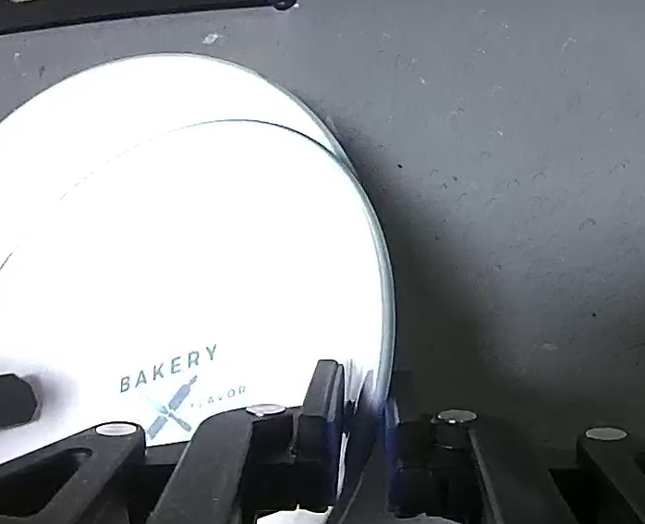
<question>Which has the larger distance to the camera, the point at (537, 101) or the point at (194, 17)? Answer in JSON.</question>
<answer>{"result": "point at (194, 17)"}</answer>
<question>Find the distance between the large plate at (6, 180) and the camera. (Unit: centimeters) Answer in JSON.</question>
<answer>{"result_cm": 23.8}</answer>
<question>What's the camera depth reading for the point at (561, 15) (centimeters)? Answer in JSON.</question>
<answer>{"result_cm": 25.5}</answer>
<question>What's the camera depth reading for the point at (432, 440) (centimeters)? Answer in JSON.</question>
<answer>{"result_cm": 10.4}</answer>
